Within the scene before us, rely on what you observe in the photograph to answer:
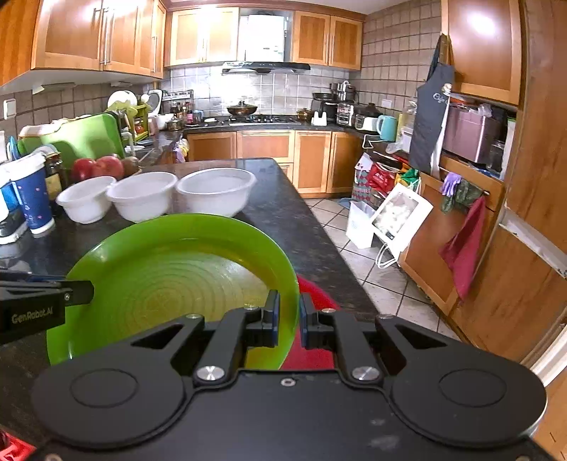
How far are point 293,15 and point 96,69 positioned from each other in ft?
7.536

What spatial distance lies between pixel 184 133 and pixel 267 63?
45.25 inches

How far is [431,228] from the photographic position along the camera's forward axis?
152.8 centimetres

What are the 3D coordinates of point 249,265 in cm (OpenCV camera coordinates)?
(-3.0, 2.3, 19.0)

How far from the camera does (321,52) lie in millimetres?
2482

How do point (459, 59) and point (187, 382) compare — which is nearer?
point (187, 382)

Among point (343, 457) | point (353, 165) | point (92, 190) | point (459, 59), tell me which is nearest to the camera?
point (343, 457)

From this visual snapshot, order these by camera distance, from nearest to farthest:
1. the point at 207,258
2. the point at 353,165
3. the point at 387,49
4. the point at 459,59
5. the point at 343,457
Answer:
the point at 343,457, the point at 207,258, the point at 459,59, the point at 387,49, the point at 353,165

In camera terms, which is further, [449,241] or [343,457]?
[449,241]

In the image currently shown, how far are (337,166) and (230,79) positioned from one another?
1.677m

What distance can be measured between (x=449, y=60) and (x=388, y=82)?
4.020 feet

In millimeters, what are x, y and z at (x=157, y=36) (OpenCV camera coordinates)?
(-1227, -1818, 1704)

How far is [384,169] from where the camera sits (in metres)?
2.118

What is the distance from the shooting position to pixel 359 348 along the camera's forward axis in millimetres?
66

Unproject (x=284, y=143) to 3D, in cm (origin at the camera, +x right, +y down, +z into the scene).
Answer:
(-6.9, -95.5, 271.6)

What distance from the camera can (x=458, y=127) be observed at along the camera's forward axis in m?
1.229

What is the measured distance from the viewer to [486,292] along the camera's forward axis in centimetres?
114.2

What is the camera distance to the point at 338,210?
2.888 m

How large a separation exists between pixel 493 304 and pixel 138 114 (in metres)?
2.876

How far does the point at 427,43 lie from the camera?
156.9 cm

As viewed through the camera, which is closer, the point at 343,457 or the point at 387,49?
the point at 343,457

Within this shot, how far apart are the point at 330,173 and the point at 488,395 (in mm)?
3086

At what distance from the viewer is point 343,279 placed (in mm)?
312
